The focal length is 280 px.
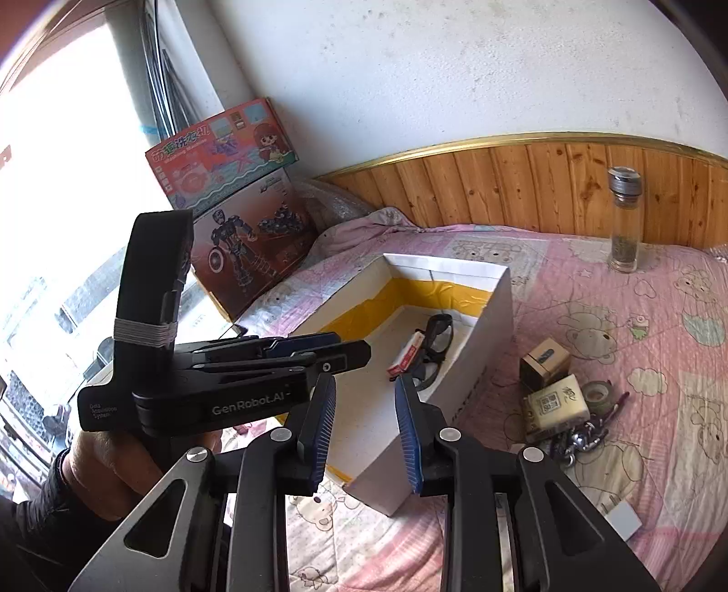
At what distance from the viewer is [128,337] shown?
0.291 feet

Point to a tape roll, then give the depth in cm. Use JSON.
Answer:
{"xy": [598, 394], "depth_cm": 23.1}

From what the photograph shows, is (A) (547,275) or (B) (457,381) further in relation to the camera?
(A) (547,275)

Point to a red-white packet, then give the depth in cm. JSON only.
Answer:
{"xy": [406, 353], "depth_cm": 39.6}

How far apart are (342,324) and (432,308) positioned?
15.4 centimetres

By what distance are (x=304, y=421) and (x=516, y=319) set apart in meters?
0.403

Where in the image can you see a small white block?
(624, 519)

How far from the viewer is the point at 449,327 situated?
0.414 metres

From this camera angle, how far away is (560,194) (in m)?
0.463

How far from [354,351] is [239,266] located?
746mm

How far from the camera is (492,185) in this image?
56.6cm

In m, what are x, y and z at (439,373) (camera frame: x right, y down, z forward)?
(0.108, 0.093, 0.385)

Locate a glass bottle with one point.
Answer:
(626, 223)

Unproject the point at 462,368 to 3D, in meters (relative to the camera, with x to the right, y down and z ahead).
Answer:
(0.095, 0.058, 0.256)

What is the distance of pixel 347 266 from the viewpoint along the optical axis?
777 millimetres

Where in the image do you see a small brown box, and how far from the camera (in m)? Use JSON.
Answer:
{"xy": [543, 361], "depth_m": 0.271}

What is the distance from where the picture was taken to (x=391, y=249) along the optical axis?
2.489 ft

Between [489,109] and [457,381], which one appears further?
[489,109]

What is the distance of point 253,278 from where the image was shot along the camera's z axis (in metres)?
0.840

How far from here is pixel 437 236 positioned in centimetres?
72.2

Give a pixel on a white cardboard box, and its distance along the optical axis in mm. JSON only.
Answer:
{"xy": [495, 328], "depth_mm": 306}

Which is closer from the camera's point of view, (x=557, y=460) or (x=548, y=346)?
(x=557, y=460)

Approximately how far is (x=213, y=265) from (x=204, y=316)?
0.323 metres
